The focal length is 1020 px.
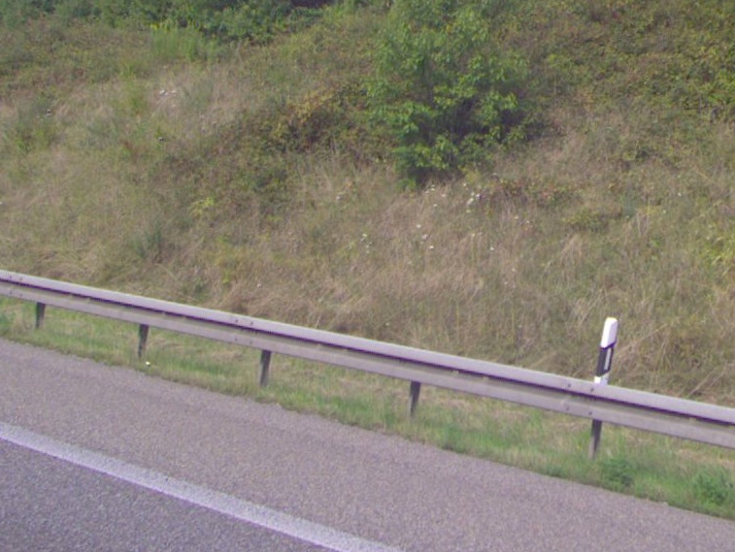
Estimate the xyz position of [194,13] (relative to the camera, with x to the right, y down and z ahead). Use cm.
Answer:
(-514, -762, 3152)

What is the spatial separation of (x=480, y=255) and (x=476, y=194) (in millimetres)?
1342

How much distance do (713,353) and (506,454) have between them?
4.49 meters

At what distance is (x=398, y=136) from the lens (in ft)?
69.2

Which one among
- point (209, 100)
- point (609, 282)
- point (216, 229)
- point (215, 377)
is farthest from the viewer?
point (209, 100)

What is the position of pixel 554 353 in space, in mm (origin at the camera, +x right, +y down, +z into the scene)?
(2409, 963, 12926)

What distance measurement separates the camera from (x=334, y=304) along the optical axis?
1550cm

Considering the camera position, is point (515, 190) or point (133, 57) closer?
point (515, 190)

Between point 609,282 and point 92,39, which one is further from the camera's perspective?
point 92,39

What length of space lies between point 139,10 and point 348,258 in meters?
21.6

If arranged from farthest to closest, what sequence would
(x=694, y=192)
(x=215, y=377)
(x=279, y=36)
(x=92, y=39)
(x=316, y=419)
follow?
(x=92, y=39) > (x=279, y=36) > (x=694, y=192) > (x=215, y=377) > (x=316, y=419)

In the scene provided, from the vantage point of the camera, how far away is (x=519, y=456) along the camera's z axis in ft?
28.4

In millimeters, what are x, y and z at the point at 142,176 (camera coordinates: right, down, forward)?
(-4710, -2032, 22319)

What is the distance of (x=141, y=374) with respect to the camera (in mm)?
11465

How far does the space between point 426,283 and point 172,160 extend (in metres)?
9.00

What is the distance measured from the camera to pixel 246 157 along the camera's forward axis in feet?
68.8

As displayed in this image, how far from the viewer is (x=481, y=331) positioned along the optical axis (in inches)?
543

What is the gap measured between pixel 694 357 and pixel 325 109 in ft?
37.4

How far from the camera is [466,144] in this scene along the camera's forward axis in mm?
19082

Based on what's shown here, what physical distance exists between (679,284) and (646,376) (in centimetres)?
211

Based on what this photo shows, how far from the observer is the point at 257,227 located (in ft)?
61.2

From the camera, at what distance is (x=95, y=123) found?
27.6m

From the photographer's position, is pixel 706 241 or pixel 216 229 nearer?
pixel 706 241
